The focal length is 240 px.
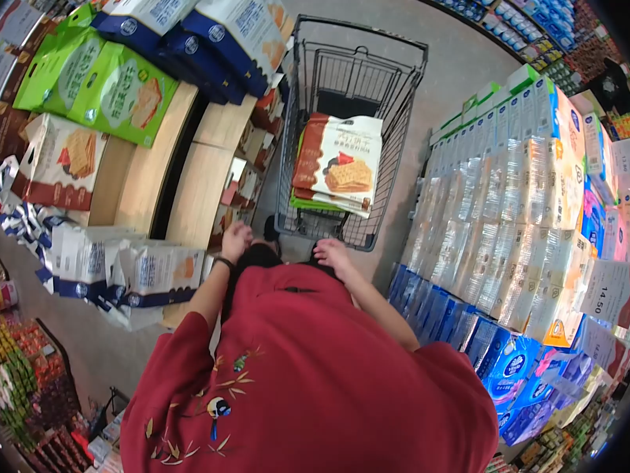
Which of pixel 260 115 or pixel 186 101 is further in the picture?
pixel 260 115

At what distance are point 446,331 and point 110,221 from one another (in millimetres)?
1312

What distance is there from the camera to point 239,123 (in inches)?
33.03

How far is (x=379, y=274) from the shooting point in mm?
1584

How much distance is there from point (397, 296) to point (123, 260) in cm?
131.4

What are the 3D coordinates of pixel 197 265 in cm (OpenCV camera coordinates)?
(-43.2, 10.9, 81.8)

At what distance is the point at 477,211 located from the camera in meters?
0.738

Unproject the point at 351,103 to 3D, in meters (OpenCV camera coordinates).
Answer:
(0.190, -0.655, 1.065)

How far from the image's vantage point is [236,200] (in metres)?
1.112

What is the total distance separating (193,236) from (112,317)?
441mm

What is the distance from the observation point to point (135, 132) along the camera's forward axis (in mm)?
601

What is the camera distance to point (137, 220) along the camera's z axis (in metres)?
0.701

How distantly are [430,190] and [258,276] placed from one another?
45.56 inches

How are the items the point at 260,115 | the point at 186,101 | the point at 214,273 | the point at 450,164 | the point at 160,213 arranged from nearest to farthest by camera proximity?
1. the point at 214,273
2. the point at 186,101
3. the point at 160,213
4. the point at 260,115
5. the point at 450,164

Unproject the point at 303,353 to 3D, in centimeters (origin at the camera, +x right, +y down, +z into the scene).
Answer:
(-1.2, 14.6, 27.9)

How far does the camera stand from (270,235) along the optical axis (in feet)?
4.818

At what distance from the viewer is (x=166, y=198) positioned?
783mm

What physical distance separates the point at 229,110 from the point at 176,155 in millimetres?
275

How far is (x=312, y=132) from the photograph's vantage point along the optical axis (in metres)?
0.813

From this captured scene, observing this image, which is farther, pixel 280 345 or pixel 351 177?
pixel 351 177

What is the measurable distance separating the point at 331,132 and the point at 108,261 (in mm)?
866

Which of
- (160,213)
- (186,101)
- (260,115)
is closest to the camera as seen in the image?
(186,101)

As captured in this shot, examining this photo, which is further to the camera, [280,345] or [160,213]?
[160,213]
